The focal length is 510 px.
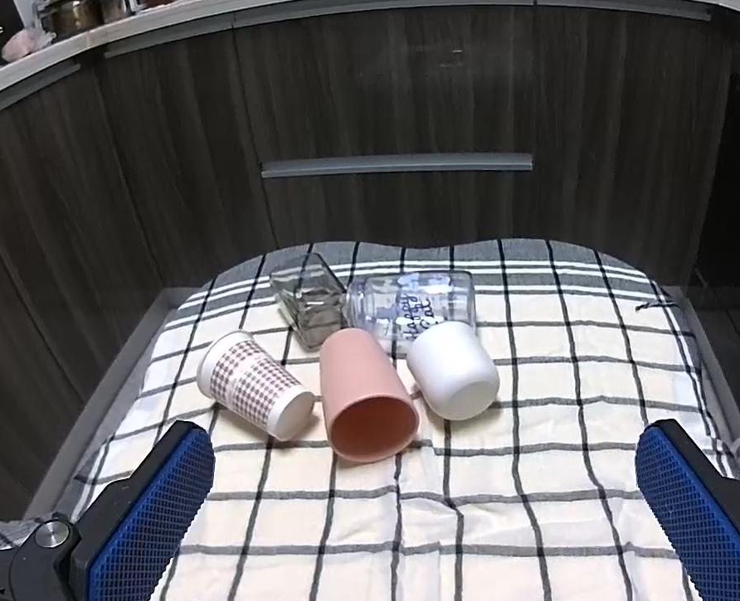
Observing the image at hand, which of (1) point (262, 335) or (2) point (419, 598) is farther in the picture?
(1) point (262, 335)

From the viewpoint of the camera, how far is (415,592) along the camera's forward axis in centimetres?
31.0

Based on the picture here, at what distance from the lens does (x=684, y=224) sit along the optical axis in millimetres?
979

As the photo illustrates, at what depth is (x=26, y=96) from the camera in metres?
0.793

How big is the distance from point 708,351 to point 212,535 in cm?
104.1

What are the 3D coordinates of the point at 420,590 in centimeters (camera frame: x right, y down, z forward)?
(3.0, 20.1, 31.2)

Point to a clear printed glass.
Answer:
(413,302)

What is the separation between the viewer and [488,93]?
904 millimetres

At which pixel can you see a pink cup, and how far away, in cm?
(367,395), 37.2 cm

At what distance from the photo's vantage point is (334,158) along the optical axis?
1.049 metres

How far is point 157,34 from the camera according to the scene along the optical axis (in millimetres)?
922

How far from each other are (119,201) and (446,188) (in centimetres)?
79.8

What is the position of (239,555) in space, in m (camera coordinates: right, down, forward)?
(-0.103, 0.194, 0.348)

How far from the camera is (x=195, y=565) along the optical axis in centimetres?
34.1

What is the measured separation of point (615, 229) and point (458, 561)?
0.914 metres

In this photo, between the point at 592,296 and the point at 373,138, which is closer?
the point at 592,296

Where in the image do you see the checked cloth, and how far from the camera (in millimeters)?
(417, 580), 317 millimeters

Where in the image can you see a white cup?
(452, 370)

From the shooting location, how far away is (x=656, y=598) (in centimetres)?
26.7

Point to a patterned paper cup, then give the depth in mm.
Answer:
[253, 385], 419 mm

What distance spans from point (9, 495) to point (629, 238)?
1.420 m

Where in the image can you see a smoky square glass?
(311, 300)
